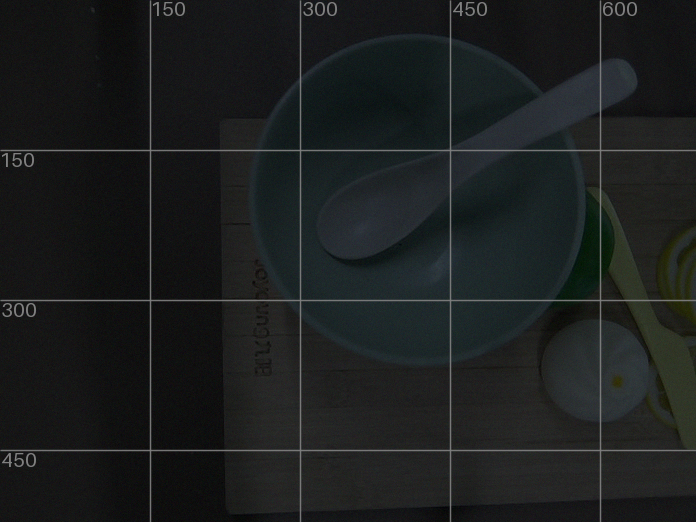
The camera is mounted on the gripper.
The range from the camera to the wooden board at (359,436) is 12.2 inches.
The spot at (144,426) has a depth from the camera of 12.2 inches.
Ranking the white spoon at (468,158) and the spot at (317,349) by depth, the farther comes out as the spot at (317,349).
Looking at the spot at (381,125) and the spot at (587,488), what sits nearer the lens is the spot at (381,125).
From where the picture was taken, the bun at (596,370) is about 11.1 inches away.
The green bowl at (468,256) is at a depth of 9.8 inches.
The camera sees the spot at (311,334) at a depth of 12.1 inches.
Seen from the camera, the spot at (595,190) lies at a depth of 12.2 inches.
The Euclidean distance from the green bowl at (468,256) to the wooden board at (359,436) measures 5.4 inches.
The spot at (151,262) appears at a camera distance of 12.2 inches.
